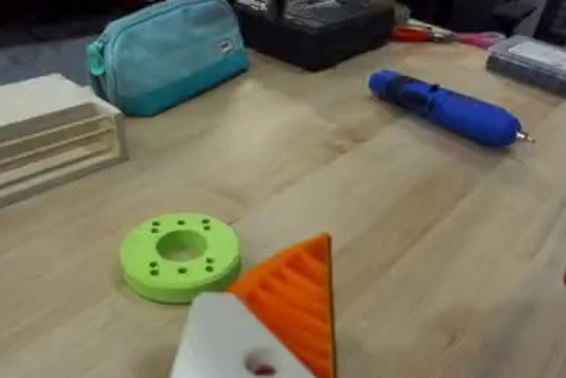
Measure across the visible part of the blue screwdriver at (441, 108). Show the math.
Actual size ≈ 21.8 cm
Opposite edges: (369, 83), (532, 140)
Apparent size = √((532 − 369)² + (140 − 83)²) = 173 px
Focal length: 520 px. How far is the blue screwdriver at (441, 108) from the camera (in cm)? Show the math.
Depth = focal length × actual size / apparent size = 520 × 21.8 / 173 = 65.5 cm
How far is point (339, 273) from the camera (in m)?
0.422
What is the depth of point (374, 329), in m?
0.379
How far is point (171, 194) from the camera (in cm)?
48.1
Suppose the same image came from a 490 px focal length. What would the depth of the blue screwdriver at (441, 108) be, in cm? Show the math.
Depth = focal length × actual size / apparent size = 490 × 21.8 / 173 = 61.7 cm
